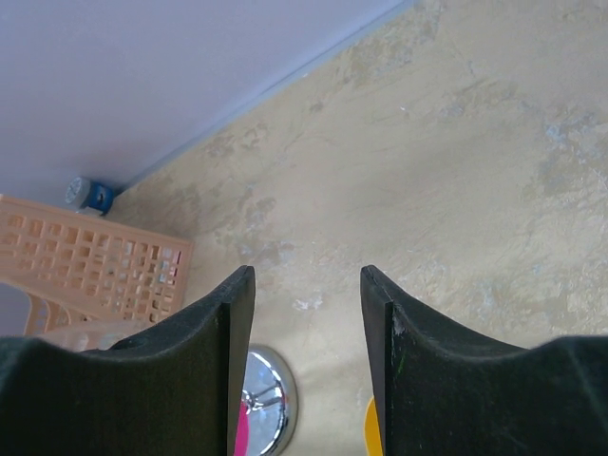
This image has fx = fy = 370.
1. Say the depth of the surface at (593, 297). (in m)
I'd estimate 0.330 meters.
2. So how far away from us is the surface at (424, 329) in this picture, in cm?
8.4 centimeters.
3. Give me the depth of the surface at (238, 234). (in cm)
Its depth is about 58.1 centimeters.
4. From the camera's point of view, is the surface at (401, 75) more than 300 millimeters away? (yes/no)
Yes.
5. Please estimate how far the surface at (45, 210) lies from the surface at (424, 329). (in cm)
Approximately 50.1 centimeters.
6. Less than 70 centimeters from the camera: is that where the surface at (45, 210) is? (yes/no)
Yes.
